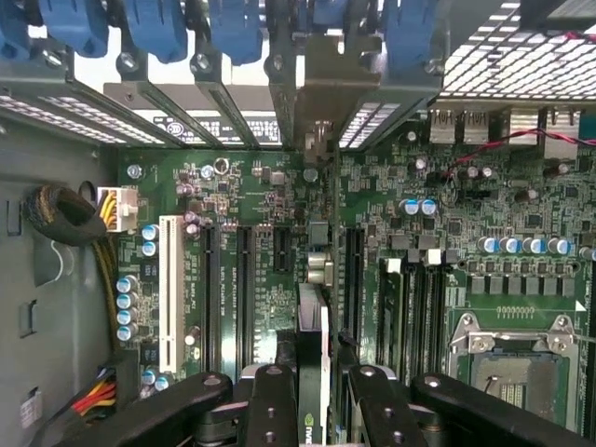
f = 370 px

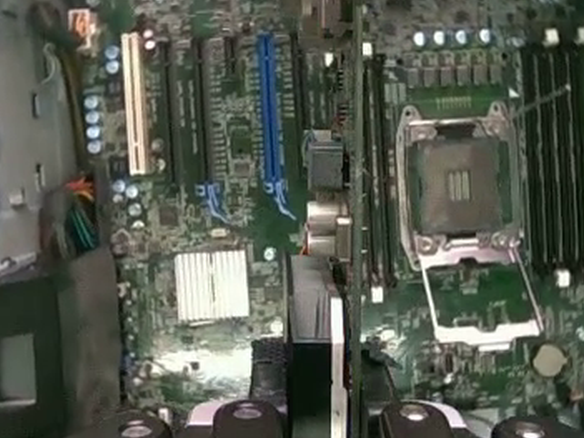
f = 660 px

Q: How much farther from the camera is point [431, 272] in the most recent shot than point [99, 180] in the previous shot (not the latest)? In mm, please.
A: 214 millimetres
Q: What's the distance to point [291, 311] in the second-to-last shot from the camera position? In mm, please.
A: 211 millimetres
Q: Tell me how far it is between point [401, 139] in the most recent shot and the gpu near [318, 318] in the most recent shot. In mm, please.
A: 285 millimetres
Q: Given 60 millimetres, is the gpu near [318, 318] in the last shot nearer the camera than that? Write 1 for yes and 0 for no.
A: 0
